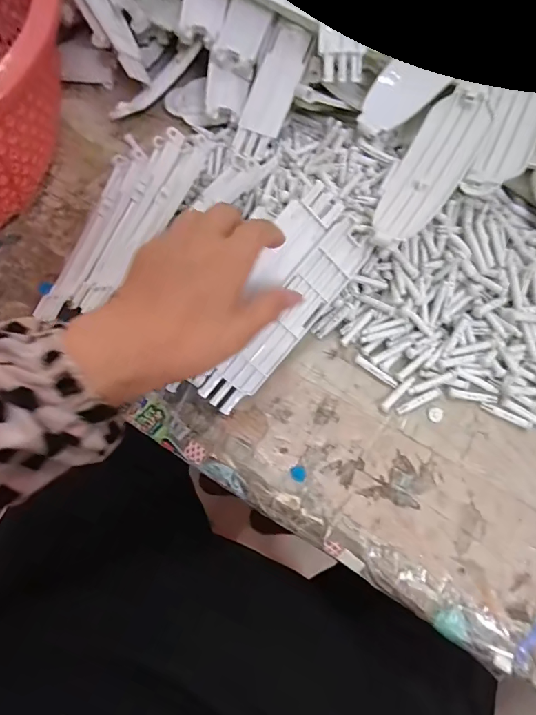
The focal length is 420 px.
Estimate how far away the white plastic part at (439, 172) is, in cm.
33.5
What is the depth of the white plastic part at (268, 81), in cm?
37.9
